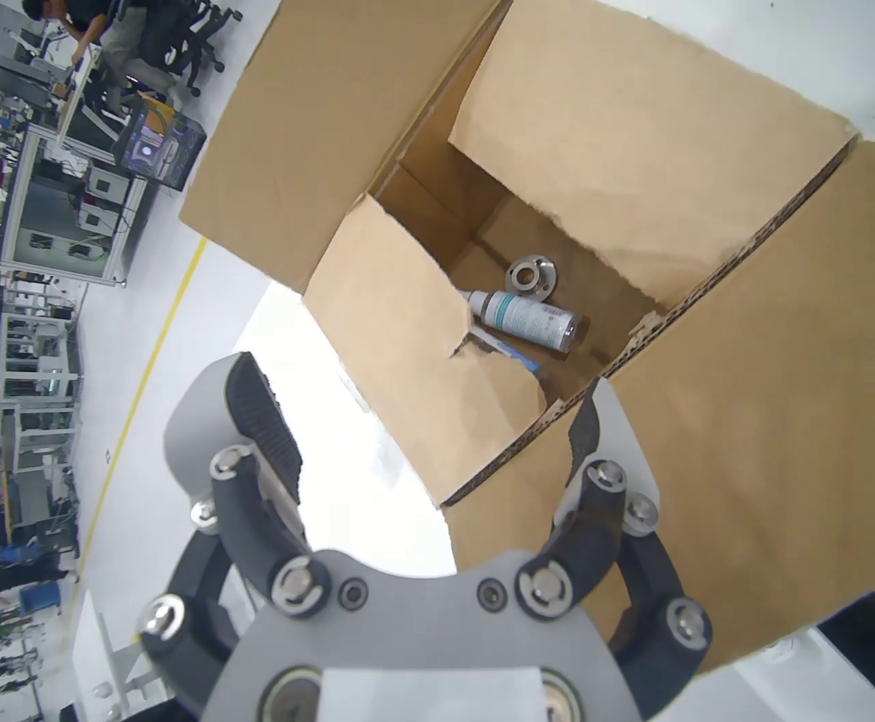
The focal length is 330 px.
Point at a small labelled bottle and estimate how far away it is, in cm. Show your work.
Position in the image: (536, 322)
Edge pixels: (512, 334), (524, 297)
Apparent span = sqrt((524 - 512)^2 + (334 - 297)^2) = 39 px
Physical span ≈ 3.9 cm
Depth = focal length * physical span / apparent span = 330 * 3.9 / 39 = 33.0 cm
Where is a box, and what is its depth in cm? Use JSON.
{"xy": [697, 199], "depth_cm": 16.7}
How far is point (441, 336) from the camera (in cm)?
22.9
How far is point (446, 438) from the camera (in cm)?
22.3
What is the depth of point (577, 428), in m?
0.111
